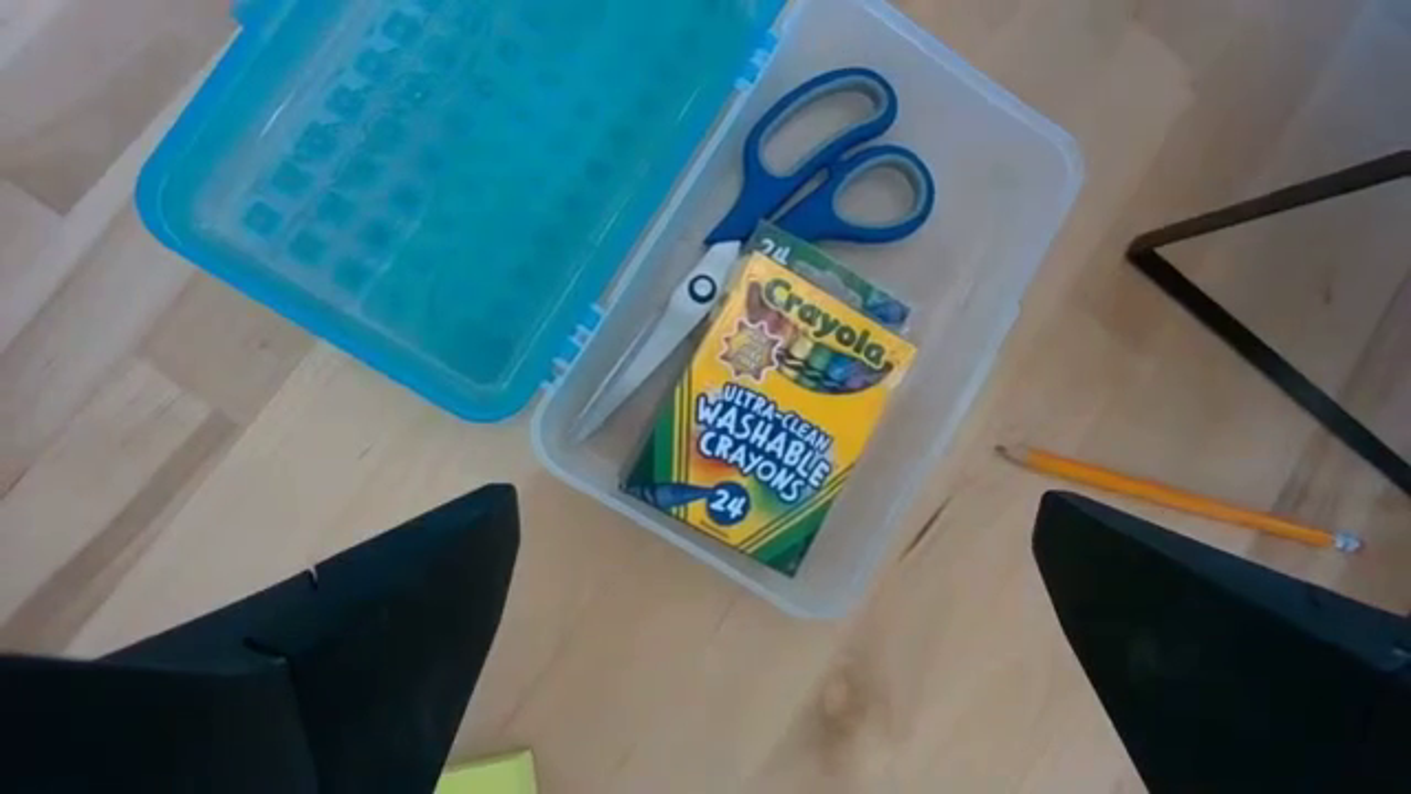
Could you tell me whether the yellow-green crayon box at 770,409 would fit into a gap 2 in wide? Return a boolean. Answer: False
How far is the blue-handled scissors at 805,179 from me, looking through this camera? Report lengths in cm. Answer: About 29.0 cm
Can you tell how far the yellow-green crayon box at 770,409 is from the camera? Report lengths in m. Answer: About 0.256 m
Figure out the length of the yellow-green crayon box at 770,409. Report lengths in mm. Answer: About 119 mm
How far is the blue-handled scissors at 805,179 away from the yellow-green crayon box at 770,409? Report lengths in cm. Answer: About 10.1 cm
